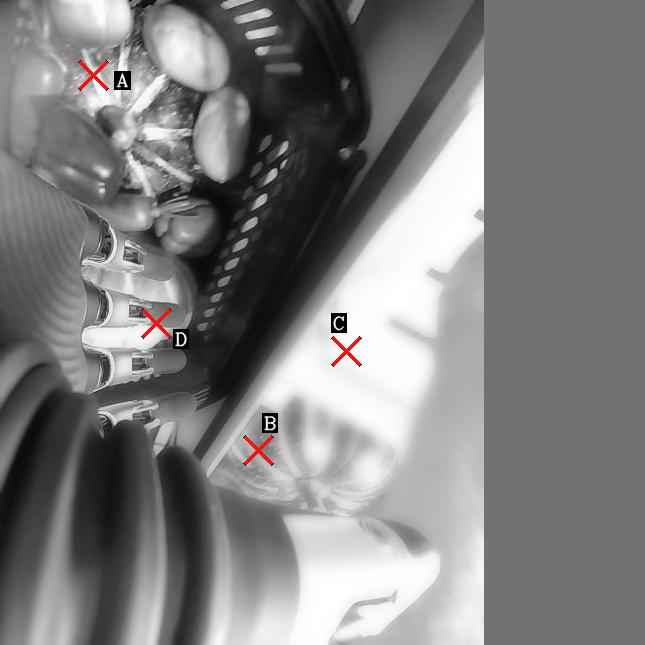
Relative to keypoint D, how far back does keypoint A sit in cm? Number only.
14.0

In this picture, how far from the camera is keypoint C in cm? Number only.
36.6

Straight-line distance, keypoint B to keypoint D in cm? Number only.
28.6

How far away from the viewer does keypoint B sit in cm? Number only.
40.7

